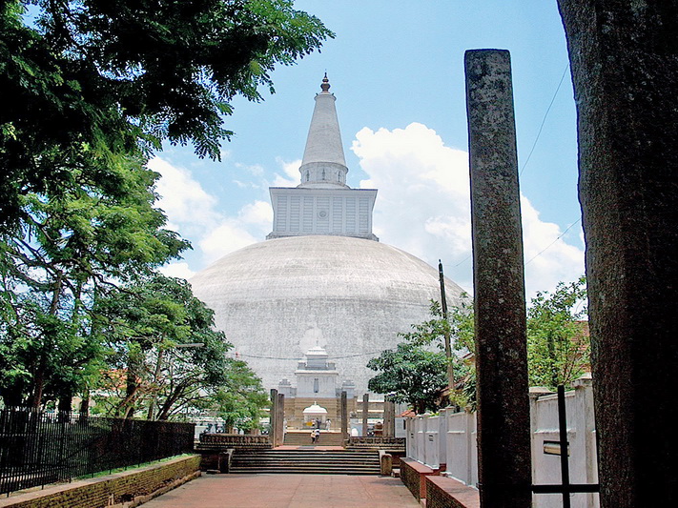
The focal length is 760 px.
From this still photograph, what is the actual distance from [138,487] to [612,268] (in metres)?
15.7

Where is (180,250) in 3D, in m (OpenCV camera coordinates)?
(-4.24, -0.10, 20.28)

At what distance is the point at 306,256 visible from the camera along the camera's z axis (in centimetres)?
6290

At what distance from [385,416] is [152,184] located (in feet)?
56.8

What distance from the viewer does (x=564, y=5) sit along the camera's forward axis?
275 centimetres

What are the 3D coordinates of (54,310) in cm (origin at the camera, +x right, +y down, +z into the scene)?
(-594, 118, 1585)

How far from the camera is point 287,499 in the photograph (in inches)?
672

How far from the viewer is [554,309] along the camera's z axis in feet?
58.3

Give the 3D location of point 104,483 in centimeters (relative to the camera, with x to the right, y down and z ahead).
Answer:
(-421, 413, 1362)

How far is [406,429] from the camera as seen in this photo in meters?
27.7

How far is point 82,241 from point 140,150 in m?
5.83

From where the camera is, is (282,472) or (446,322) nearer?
(446,322)

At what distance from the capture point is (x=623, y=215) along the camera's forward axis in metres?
2.30

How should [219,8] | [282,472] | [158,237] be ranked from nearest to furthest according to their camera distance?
1. [219,8]
2. [158,237]
3. [282,472]

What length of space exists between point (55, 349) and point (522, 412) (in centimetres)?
1181

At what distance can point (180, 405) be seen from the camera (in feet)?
96.6

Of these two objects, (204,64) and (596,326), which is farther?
(204,64)

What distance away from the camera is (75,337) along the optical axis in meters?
14.3

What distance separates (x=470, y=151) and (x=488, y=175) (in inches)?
10.0

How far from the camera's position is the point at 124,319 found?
1811 cm

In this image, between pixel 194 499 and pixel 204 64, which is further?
pixel 194 499

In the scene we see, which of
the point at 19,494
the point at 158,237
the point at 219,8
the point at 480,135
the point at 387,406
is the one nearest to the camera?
the point at 480,135

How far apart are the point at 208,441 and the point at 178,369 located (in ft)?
12.1
